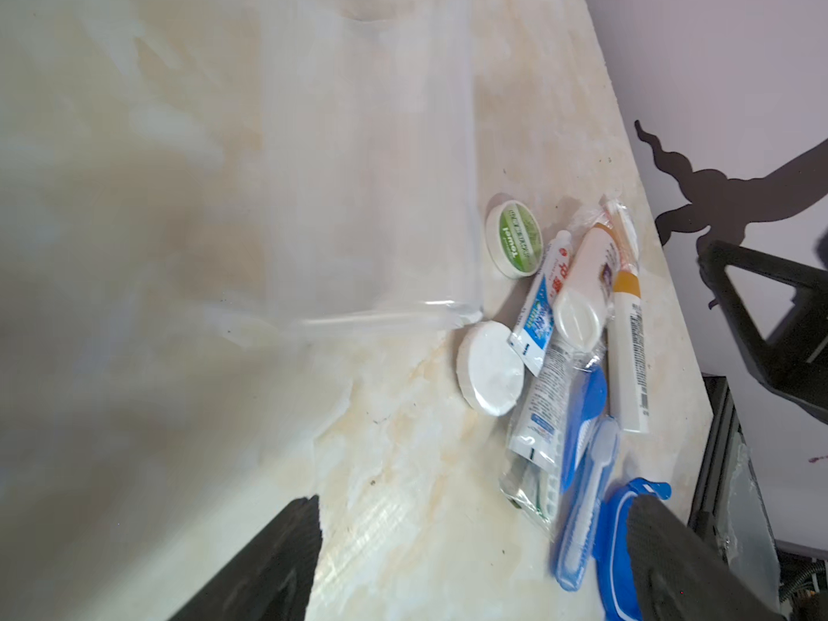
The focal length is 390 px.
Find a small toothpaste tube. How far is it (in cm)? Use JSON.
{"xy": [538, 315], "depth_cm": 23.6}
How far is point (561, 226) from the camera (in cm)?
31.1
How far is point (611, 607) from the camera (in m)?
0.261
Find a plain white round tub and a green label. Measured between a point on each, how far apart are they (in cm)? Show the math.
Plain white round tub: pixel (490, 367), depth ≈ 20.6 cm
Green label: pixel (513, 239), depth ≈ 25.1 cm
Difference across the image ≈ 7.2 cm
Depth difference = 25.1 − 20.6 = 4.5 cm
Total distance = √(difference across the image² + depth difference²) = √(7.2² + 4.5²) = 8.5 cm
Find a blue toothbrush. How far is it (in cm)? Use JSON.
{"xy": [586, 496], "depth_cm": 25.0}
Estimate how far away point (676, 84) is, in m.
0.480
